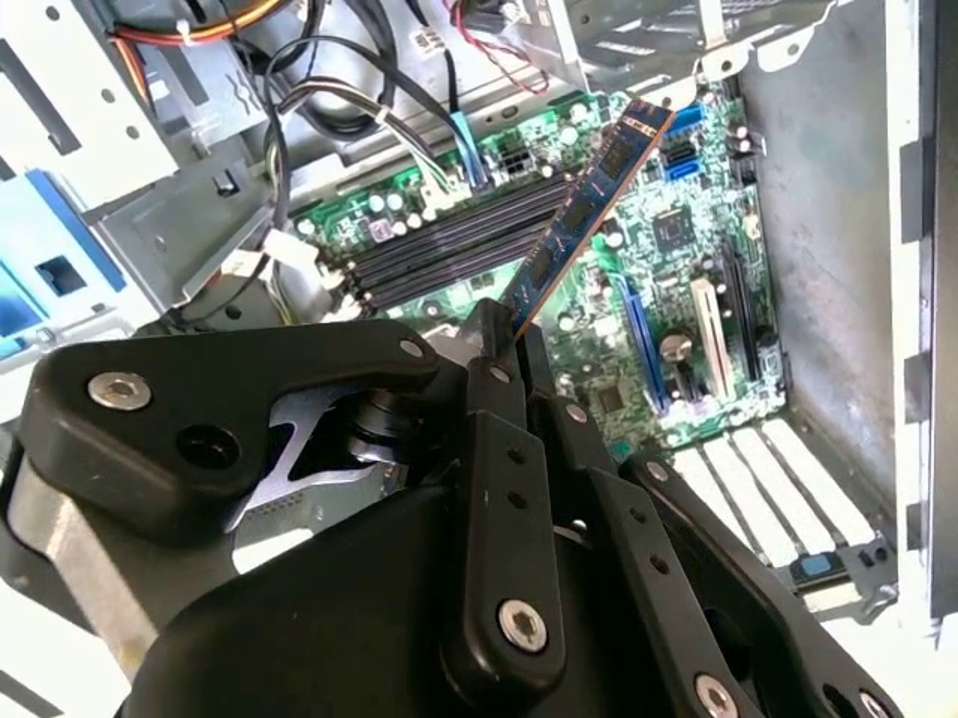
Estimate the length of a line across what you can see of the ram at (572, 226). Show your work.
Physical span ≈ 5.9 cm
Endpoints: (514, 312), (655, 106)
Span in the image = sqrt((655 - 514)^2 + (312 - 106)^2) = 250 px
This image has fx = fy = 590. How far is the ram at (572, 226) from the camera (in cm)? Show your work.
Depth = focal length * physical span / span in the image = 590 * 5.9 / 250 = 13.9 cm
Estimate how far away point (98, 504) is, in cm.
6.6
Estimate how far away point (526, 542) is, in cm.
7.5
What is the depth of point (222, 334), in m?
0.088
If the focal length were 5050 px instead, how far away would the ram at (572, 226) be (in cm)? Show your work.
Depth = focal length * physical span / span in the image = 5050 * 5.9 / 250 = 119.2 cm
